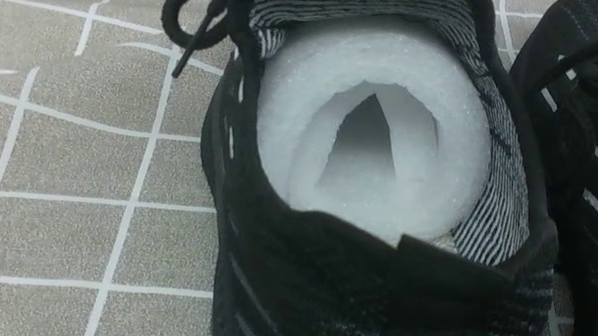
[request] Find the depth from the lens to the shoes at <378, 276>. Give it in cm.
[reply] 17.4
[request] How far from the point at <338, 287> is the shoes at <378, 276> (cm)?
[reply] 1.0
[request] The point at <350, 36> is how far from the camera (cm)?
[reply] 24.7
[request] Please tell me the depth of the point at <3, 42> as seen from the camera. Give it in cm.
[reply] 39.0
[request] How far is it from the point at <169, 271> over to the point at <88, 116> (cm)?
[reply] 8.9
